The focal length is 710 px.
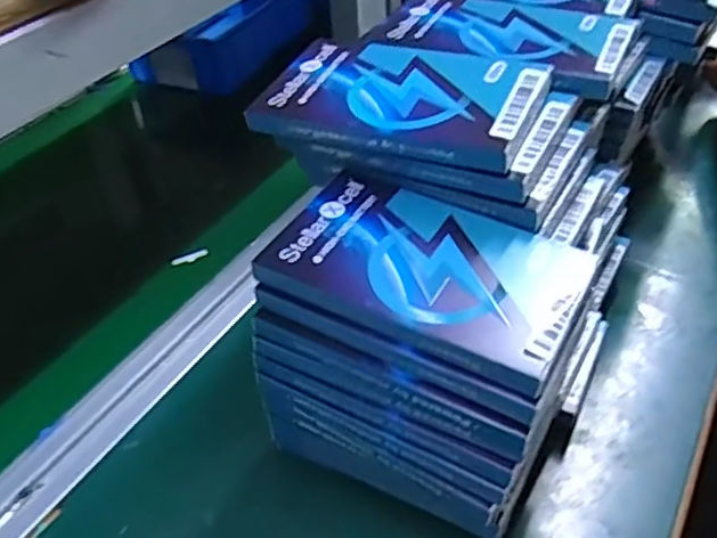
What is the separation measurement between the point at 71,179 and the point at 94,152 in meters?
0.04

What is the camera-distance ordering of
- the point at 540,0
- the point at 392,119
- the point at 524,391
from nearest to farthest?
the point at 524,391 < the point at 392,119 < the point at 540,0

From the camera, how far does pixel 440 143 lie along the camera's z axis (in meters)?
0.32

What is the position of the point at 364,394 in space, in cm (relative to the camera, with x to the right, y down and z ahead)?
(0.3, 5.6, 31.9)

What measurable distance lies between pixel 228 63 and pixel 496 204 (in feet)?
1.57

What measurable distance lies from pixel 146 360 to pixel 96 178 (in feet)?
1.39

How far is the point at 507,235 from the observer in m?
0.32

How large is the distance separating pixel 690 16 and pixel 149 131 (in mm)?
590

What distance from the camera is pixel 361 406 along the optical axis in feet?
1.06

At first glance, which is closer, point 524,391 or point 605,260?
point 524,391

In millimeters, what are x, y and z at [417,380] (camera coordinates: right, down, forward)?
(25, 46, 295)

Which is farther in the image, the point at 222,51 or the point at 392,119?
the point at 222,51

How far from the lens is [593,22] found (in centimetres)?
39.1

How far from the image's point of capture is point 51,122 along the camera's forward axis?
28.10 inches

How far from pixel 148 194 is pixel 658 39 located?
597mm

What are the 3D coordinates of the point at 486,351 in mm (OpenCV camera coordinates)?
(50, 32, 274)

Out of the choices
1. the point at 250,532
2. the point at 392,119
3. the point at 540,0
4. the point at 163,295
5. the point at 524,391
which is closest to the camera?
the point at 524,391

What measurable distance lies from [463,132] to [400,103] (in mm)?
38

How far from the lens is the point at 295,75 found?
36.8 centimetres

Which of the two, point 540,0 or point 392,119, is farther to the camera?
point 540,0

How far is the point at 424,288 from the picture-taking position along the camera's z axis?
0.29 m

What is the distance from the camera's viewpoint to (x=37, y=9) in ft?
1.10

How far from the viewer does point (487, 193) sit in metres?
0.32
